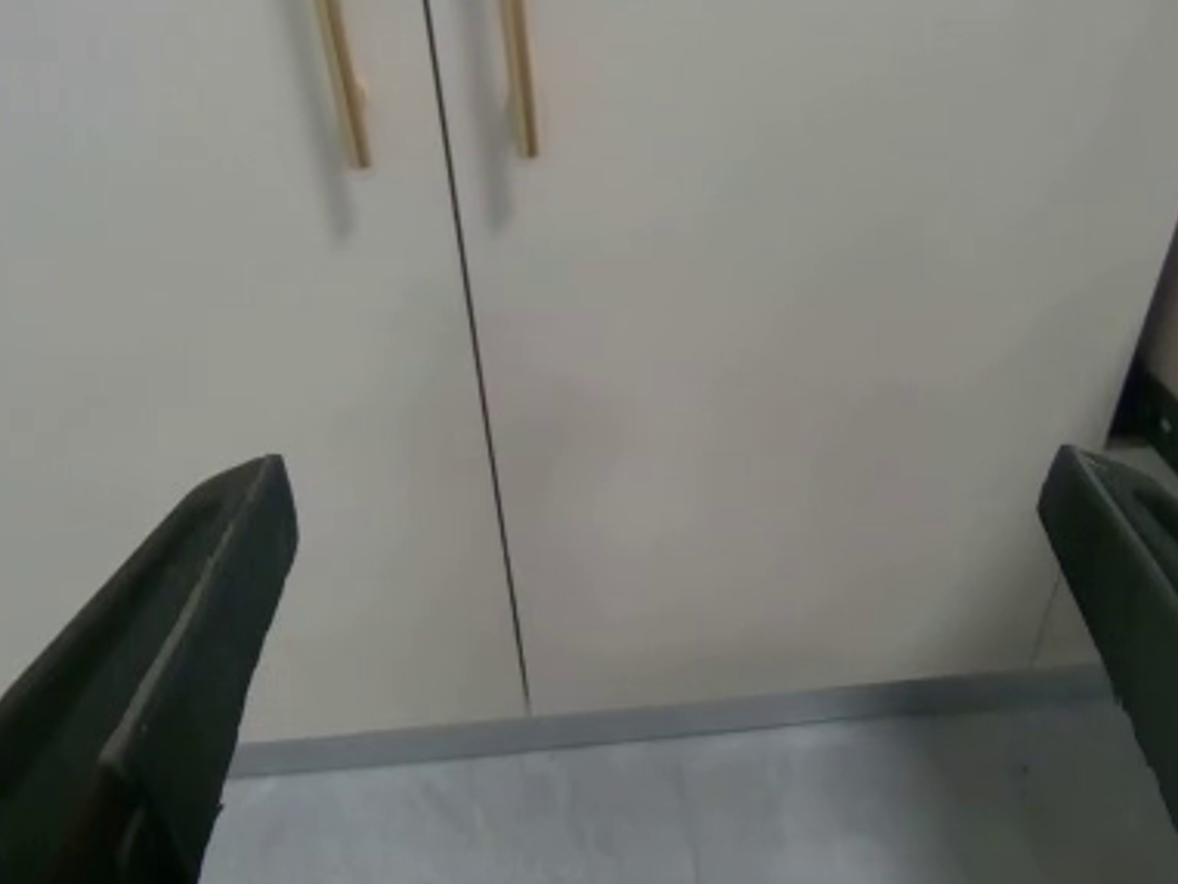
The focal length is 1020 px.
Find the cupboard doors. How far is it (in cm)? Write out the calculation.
Pixel: (793, 338)
Opposite edges: (477, 336), (1136, 336)
Size in the image = 1136 - 477 = 659 px
Actual size ≈ 40.0 cm
Depth = focal length * actual size / size in the image = 1020 * 40.0 / 659 = 61.9 cm
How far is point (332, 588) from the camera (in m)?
0.688
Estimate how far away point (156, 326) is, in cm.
55.2
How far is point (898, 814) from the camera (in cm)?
83.0
